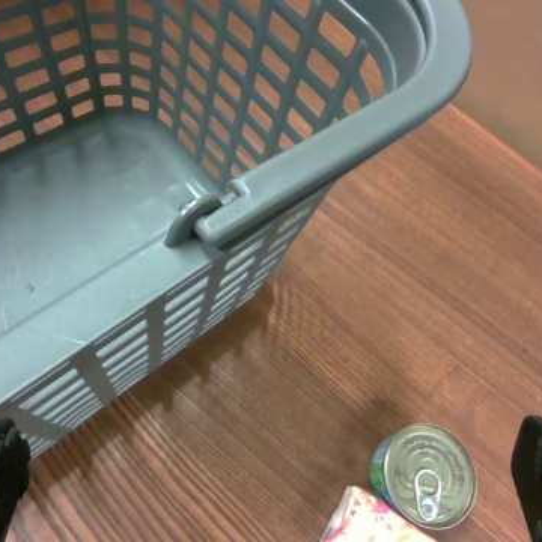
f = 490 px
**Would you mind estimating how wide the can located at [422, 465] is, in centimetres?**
7.8 cm

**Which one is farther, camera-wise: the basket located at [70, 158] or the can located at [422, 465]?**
The basket

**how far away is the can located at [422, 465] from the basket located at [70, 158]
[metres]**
0.392 m

